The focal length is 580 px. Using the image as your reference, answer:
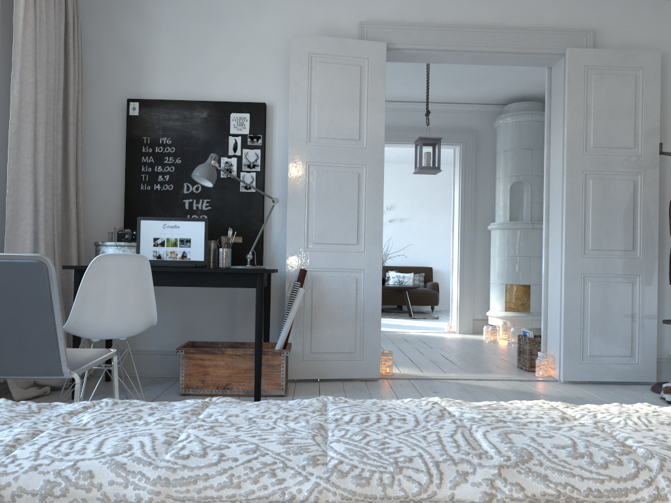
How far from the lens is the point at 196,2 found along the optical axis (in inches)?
160

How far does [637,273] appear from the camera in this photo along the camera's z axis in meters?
4.06

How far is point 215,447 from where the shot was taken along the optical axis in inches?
21.1

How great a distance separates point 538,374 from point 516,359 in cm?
88

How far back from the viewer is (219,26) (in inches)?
160

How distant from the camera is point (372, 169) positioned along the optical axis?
400 centimetres

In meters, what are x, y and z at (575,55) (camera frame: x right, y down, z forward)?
(1.67, -1.45, 4.06)

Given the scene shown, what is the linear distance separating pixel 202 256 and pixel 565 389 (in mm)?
2536

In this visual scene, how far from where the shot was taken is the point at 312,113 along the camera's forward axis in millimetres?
3936

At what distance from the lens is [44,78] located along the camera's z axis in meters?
3.34

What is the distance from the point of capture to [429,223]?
11.2 meters

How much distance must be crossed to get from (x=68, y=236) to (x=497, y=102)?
17.2ft

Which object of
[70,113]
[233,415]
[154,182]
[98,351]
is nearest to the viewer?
[233,415]

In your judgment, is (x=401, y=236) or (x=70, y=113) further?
(x=401, y=236)

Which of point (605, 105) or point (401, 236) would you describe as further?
point (401, 236)

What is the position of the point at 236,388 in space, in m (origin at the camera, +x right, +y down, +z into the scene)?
(-0.58, 0.75, 3.44)

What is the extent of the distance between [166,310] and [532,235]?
4277mm

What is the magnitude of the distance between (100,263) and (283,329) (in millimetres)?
1274

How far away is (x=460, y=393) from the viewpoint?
3645 millimetres

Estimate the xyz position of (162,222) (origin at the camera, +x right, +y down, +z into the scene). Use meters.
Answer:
(-1.09, -0.25, 3.66)

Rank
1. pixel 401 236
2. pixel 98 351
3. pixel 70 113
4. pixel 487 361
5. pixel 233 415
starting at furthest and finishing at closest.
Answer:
1. pixel 401 236
2. pixel 487 361
3. pixel 70 113
4. pixel 98 351
5. pixel 233 415

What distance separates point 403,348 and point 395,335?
1170 mm
